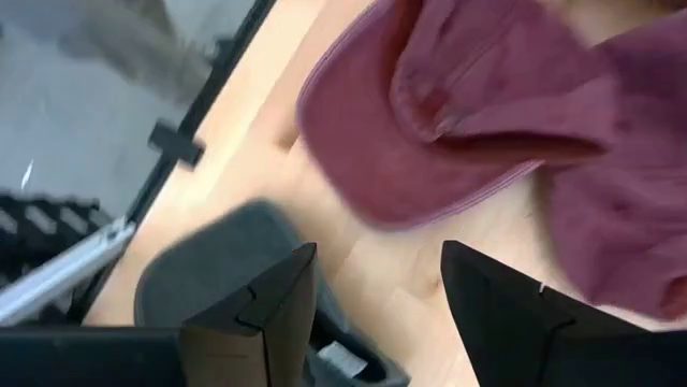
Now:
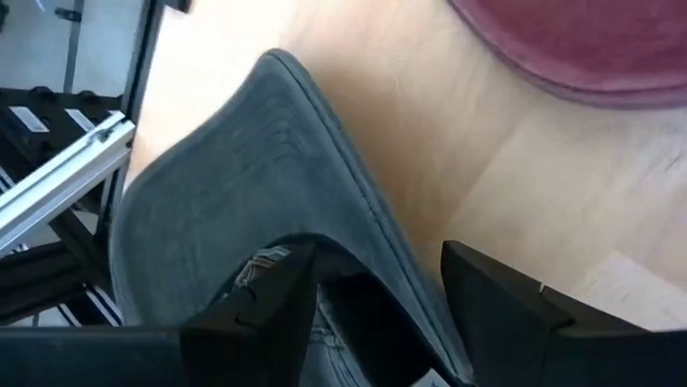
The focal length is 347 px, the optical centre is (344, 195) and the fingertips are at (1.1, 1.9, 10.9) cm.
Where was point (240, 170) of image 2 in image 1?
[230, 254]
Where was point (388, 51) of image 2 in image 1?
[308, 199]
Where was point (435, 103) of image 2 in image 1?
[329, 223]
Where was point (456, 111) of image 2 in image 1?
[337, 226]
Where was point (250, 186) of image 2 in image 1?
[235, 262]
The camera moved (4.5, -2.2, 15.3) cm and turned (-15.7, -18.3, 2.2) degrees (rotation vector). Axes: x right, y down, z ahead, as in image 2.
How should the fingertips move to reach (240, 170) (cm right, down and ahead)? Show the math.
Same point in image 1: (230, 254)
Lens distortion: small
Without the rotation = (230, 254) rotated by (15.7, 18.3, -2.2) degrees = (346, 159)
Disparity in x = 346 - 240 = 106 px
Pixels from centre = 346 - 344 = 2 px
Depth = (focal length × move right - pixels from centre × move ahead) / disparity = (347 × 4.5 - 2 × 15.3) / 106 = (1561.5 - 30.6) / 106 = 1530.9 / 106 = 14.4 cm
Right of the camera = (x - centre x) × depth / focal length = (240 - 344) × 14.4 / 347 = -4.3 cm
Down from the camera = (y - centre y) × depth / focal length = (170 - 195) × 14.4 / 347 = -1.0 cm
Offset = (right, down, depth) - fingertips = (-4.3, -1.0, 14.4) - (1.1, 1.9, 10.9) = (-5.4, -2.9, 3.5) cm
Between the fingers? no
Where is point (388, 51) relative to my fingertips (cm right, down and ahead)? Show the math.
Same point in image 1: (308, 199)
Lens distortion: small
Without the rotation = (308, 199) rotated by (15.7, 18.3, -2.2) degrees = (420, 99)
Disparity in y = 99 - 51 = 48 px
Pixels from centre = 99 - 195 = -96 px
Depth = (focal length × move down - pixels from centre × move ahead) / disparity = (347 × (-2.2) - (-96) × 15.3) / 48 = (-763.4 - (-1468.8)) / 48 = 705.4 / 48 = 14.7 cm
Right of the camera = (x - centre x) × depth / focal length = (388 - 344) × 14.7 / 347 = 1.9 cm
Down from the camera = (y - centre y) × depth / focal length = (51 - 195) × 14.7 / 347 = -6.1 cm
Offset = (right, down, depth) - fingertips = (1.9, -6.1, 14.7) - (1.1, 1.9, 10.9) = (0.8, -8.0, 3.8) cm
Between the fingers? no
